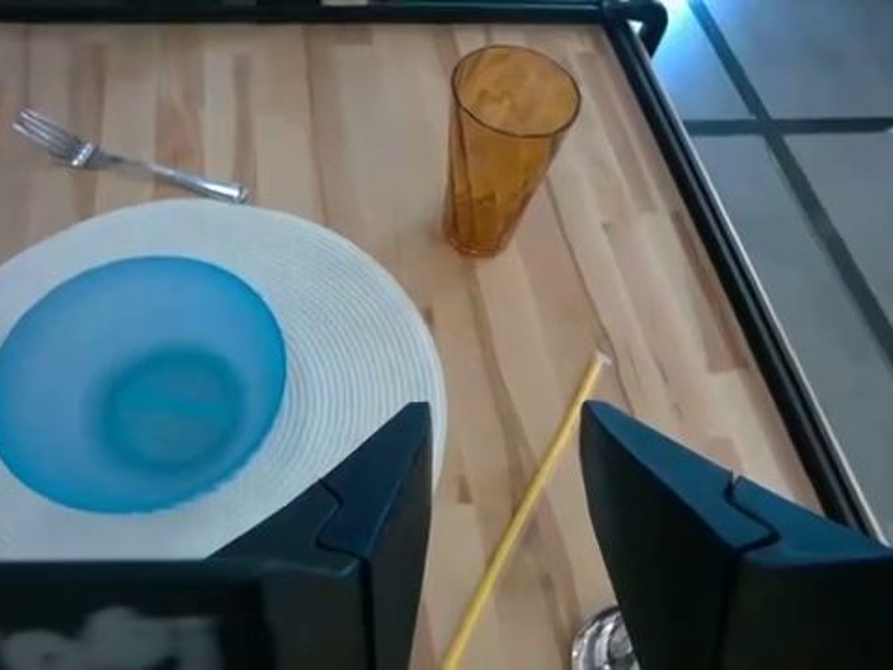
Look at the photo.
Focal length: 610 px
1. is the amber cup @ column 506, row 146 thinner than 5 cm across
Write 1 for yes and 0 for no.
0
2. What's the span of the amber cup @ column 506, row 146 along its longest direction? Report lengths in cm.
14.7 cm
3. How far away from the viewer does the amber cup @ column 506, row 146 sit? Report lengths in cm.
40.5 cm
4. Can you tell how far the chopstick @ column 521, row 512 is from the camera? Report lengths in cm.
43.5 cm
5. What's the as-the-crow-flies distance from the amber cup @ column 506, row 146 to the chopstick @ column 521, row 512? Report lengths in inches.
10.1 in
